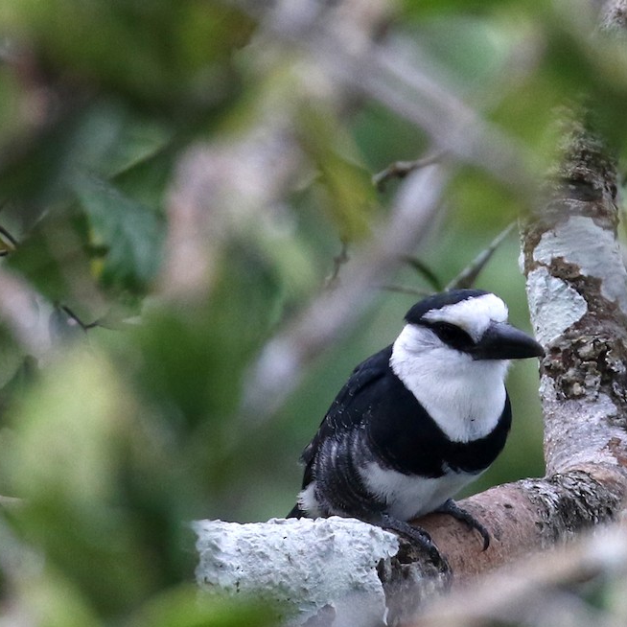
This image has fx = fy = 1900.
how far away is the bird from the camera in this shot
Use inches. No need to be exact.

39

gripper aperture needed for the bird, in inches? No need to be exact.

3

